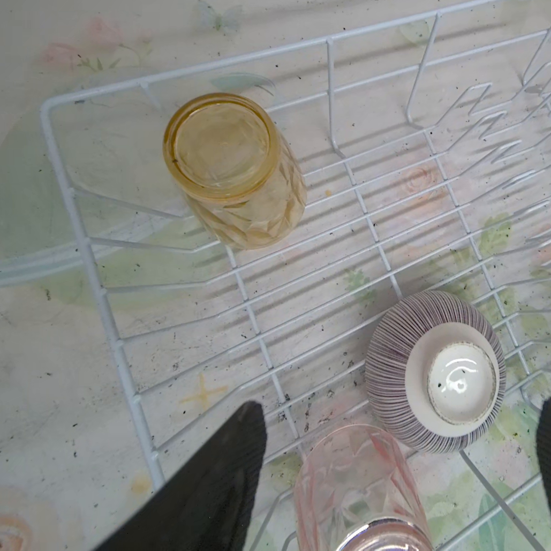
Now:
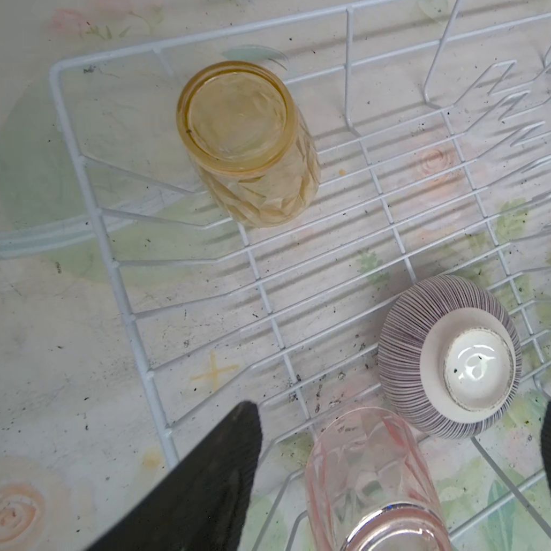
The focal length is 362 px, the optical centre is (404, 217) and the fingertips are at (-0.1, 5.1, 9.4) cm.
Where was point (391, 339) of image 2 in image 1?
[377, 355]
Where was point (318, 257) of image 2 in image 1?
[306, 277]
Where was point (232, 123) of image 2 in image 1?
[218, 151]
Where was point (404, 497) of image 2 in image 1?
[388, 513]
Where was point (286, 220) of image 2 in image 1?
[273, 242]
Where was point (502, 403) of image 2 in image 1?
[486, 416]
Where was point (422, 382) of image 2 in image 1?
[408, 398]
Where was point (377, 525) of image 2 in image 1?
[362, 540]
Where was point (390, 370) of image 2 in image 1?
[376, 387]
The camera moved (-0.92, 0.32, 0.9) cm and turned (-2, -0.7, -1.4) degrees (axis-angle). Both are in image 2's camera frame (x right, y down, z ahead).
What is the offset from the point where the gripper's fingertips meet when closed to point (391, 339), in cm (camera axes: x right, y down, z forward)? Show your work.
Match in image 1: (377, 355)
Lens distortion: small
Corrected for the turn = (377, 355) rotated by (2, 0.7, 1.4) degrees = (379, 340)
Shift in x = 379 - 391 = -12 px
Pixels from centre = 379 - 404 = -25 px
Depth = (focal length · move right - pixels from centre · move ahead) / shift = (362 · (-0.92) - (-25) · 0.9) / (-12) = (-333.04 - (-22.5)) / (-12) = -310.54 / (-12) = 25.9 cm
Right of the camera ≈ -0.9 cm
Down from the camera ≈ 8.1 cm
From the fingertips = (right, down, depth) - fingertips = (-0.9, 8.1, 25.9) - (-0.1, 5.1, 9.4) = (-0.8, 3.0, 16.5) cm
Would the fingertips close on that exact spot? no
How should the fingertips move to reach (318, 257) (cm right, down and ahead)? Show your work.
Match in image 1: (306, 277)
Lens distortion: small
Corrected for the turn = (306, 277) rotated by (2, 0.7, 1.4) degrees = (310, 262)
Shift in x = 310 - 318 = -8 px, too small to triangulate
Estimated depth ≈ 29.6 cm
Right of the camera ≈ -7.0 cm
Down from the camera ≈ 3.1 cm
From the fingertips = (right, down, depth) - fingertips = (-7.0, 3.1, 29.6) - (-0.1, 5.1, 9.4) = (-6.9, -2.0, 20.2) cm
Would the fingertips close on that exact spot? no
